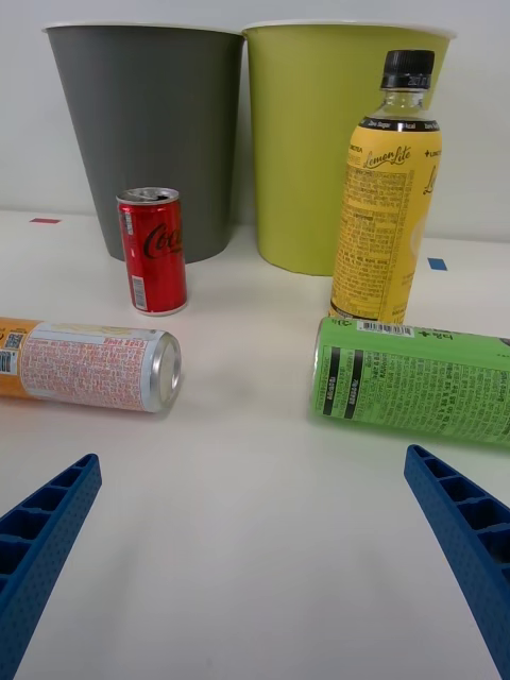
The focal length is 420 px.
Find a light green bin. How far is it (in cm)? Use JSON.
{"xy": [307, 98], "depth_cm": 36.4}
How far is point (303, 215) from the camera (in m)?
0.431
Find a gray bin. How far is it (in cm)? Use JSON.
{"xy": [130, 104], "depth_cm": 38.3}
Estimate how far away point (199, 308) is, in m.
0.401
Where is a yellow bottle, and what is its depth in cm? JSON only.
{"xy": [392, 166], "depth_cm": 27.2}
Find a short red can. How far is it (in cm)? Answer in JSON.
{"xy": [149, 225], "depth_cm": 33.9}
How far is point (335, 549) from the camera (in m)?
0.198
